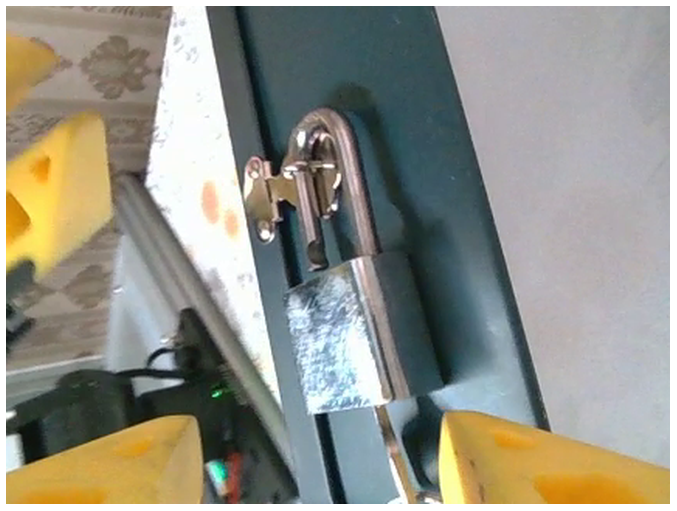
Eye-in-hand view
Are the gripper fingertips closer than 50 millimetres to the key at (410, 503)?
yep

